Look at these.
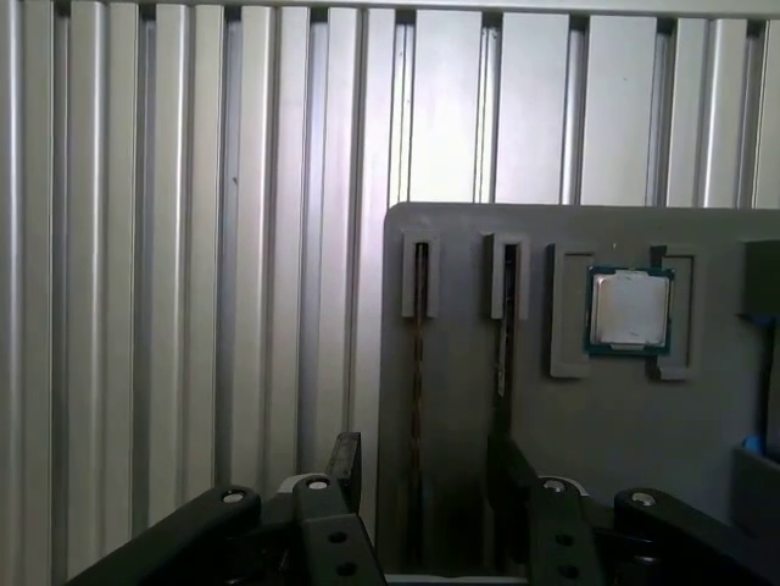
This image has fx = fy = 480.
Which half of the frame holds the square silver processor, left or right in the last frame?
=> right
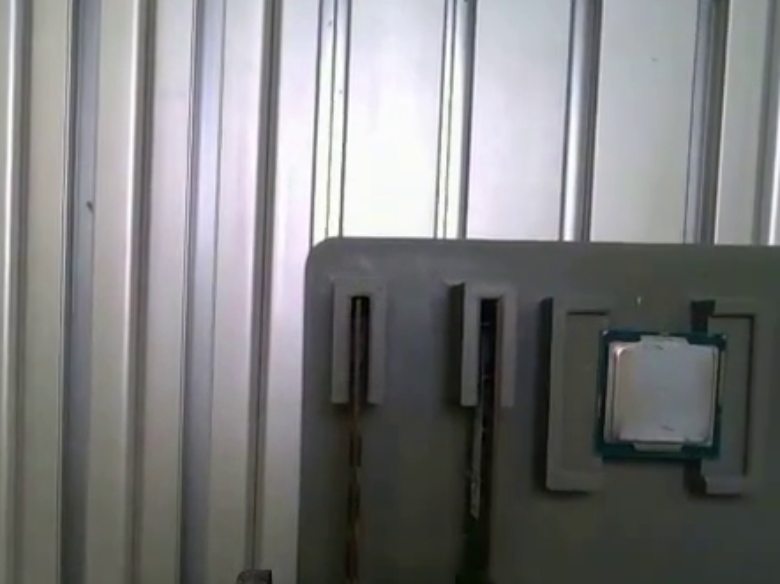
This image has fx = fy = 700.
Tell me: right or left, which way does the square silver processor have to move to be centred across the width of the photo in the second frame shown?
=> left
